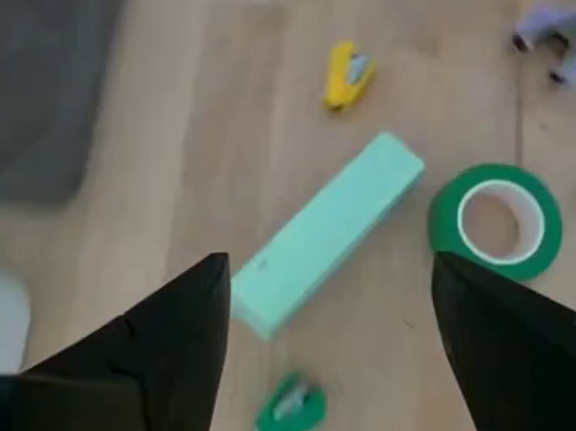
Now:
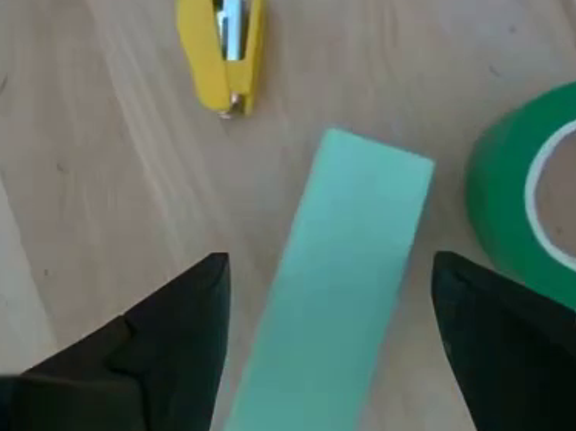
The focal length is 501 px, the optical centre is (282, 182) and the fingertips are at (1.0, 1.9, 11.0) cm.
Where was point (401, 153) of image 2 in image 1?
[410, 153]
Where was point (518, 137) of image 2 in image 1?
[464, 179]
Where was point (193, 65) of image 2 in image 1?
[330, 76]
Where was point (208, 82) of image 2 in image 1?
[334, 88]
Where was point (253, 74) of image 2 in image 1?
[355, 96]
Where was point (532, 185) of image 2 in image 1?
[462, 202]
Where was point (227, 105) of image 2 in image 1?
[335, 103]
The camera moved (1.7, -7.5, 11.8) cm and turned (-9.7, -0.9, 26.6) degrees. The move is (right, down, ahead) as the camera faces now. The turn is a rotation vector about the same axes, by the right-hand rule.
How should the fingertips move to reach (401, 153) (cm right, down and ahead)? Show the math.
Match in image 1: (410, 153)
Lens distortion: small
Corrected for the turn = (410, 153) rotated by (9.7, 0.9, -26.6) degrees = (375, 10)
Shift in y = 10 − 153 = -143 px
Pixels from centre = 10 − 182 = -172 px
Depth = (focal length × move down − pixels from centre × move ahead) / shift = (501 × (-7.5) − (-172) × 11.8) / (-143) = (-3757.5 − (-2029.6)) / (-143) = -1727.9 / (-143) = 12.1 cm
Right of the camera = (x − centre x) × depth / focal length = (401 − 282) × 12.1 / 501 = 2.9 cm
Down from the camera = (y − centre y) × depth / focal length = (153 − 182) × 12.1 / 501 = -0.7 cm
Offset = (right, down, depth) − fingertips = (2.9, -0.7, 12.1) − (1.0, 1.9, 11.0) = (1.9, -2.6, 1.1) cm
Would the fingertips close on that exact spot? no
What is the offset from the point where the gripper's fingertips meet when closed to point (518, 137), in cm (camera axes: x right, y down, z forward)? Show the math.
Match in image 1: (464, 179)
Lens distortion: small
Corrected for the turn = (464, 179) rotated by (9.7, 0.9, -26.6) degrees = (437, 9)
Shift in y = 9 − 137 = -128 px
Pixels from centre = 9 − 182 = -173 px
Depth = (focal length × move down − pixels from centre × move ahead) / shift = (501 × (-7.5) − (-173) × 11.8) / (-128) = (-3757.5 − (-2041.4)) / (-128) = -1716.1 / (-128) = 13.4 cm
Right of the camera = (x − centre x) × depth / focal length = (518 − 282) × 13.4 / 501 = 6.3 cm
Down from the camera = (y − centre y) × depth / focal length = (137 − 182) × 13.4 / 501 = -1.2 cm
Offset = (right, down, depth) − fingertips = (6.3, -1.2, 13.4) − (1.0, 1.9, 11.0) = (5.3, -3.1, 2.4) cm
Would the fingertips close on that exact spot? no
